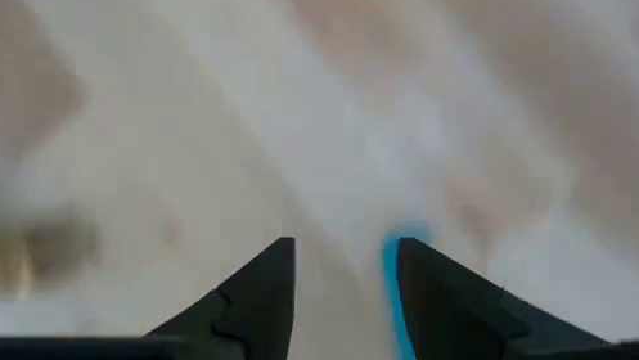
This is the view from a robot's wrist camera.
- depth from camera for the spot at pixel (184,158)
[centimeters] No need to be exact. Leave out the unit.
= 17
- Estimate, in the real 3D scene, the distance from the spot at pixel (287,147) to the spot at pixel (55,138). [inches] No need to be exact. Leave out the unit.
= 4
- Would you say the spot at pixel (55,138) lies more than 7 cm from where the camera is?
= yes
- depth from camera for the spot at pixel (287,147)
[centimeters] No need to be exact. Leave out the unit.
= 16
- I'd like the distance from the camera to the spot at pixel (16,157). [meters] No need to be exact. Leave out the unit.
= 0.17
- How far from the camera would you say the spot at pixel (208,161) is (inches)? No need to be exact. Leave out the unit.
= 6
